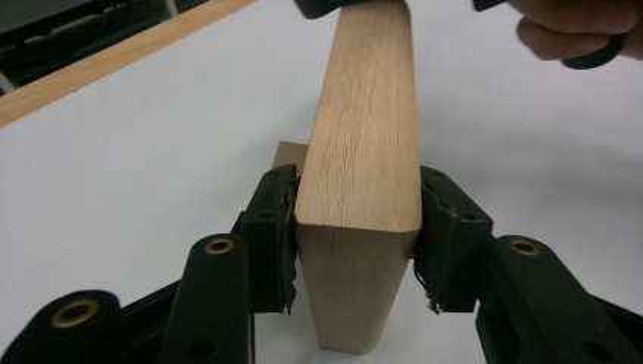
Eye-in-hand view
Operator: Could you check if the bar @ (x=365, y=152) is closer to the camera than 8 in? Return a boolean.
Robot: True
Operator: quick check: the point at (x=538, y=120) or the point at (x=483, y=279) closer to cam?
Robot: The point at (x=483, y=279).
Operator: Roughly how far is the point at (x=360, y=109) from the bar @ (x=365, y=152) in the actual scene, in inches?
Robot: 0.6 in.
